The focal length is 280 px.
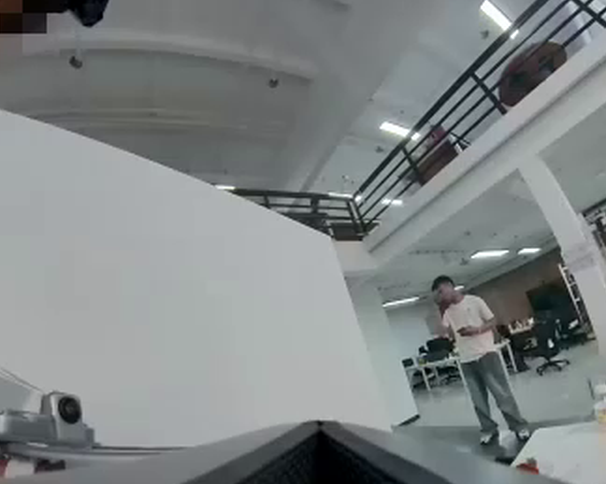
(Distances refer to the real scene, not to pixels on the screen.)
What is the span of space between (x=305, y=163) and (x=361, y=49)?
2456mm

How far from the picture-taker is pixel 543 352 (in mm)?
3880

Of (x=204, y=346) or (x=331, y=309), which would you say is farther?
(x=331, y=309)

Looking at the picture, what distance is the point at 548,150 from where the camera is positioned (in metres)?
1.991

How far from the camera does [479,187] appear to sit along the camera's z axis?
2.550m

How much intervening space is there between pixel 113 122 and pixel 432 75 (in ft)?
20.206

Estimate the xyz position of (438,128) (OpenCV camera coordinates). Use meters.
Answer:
(1.664, -1.482, 3.279)

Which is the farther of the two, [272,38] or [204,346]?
[272,38]

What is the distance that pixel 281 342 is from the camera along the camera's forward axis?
1.259 m

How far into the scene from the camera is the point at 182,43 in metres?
3.889

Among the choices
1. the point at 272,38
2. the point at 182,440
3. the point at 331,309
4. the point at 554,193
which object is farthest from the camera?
the point at 272,38

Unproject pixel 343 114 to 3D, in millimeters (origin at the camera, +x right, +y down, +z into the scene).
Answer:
(651, -2171, 4670)

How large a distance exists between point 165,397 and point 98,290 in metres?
0.481

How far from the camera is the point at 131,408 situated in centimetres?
79.1

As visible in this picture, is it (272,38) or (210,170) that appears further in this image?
(210,170)

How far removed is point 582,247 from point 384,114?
5055 mm

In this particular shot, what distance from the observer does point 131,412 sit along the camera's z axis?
0.783 metres

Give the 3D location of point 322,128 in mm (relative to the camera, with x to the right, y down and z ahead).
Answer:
(341, -2121, 5163)

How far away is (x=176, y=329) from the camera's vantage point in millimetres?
1041

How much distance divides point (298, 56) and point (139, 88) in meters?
2.724

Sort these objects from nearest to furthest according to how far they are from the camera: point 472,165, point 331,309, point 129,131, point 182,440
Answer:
1. point 182,440
2. point 331,309
3. point 472,165
4. point 129,131

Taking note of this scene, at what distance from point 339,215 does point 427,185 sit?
183.3cm

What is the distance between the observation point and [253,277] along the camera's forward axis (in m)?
1.392
